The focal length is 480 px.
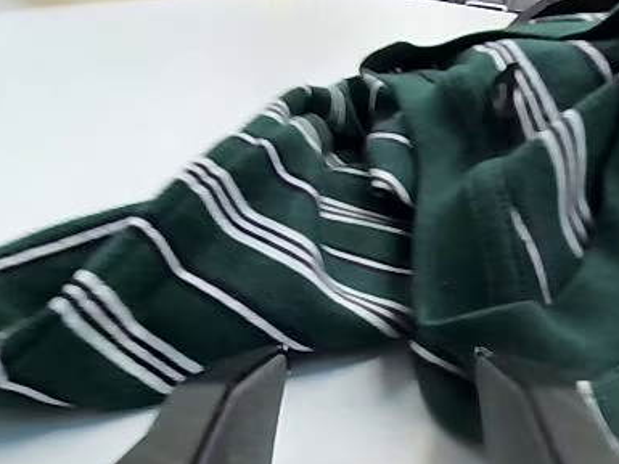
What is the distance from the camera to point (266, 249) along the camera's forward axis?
134mm

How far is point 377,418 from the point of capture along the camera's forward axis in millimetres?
117

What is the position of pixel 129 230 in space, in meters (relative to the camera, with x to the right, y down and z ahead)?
(-0.043, 0.000, 0.124)

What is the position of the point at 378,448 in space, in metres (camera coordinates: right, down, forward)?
(0.016, 0.052, 0.110)

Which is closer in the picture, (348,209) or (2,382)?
(2,382)

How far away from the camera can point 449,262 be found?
125mm

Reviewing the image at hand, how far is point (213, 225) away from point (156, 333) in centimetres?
3.1

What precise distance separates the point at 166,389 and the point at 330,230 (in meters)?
0.066

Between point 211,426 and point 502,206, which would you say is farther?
point 502,206

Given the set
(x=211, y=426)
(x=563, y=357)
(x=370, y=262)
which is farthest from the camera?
(x=370, y=262)

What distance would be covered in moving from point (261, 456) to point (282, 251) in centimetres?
6.5

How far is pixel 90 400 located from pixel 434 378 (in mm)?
84

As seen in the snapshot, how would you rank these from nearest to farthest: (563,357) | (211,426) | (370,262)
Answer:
(211,426)
(563,357)
(370,262)

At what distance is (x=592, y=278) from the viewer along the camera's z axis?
0.114 meters

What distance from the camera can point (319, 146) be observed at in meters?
0.169

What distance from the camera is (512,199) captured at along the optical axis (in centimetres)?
12.1

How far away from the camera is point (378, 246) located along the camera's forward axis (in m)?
0.153

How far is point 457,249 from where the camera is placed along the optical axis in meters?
0.124

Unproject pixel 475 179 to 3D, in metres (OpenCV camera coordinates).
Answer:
(0.043, -0.014, 0.127)

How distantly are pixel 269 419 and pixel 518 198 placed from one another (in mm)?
82

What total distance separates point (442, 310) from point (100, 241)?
0.306 feet

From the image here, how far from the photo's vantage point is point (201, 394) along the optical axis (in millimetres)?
74

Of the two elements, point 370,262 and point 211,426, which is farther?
point 370,262
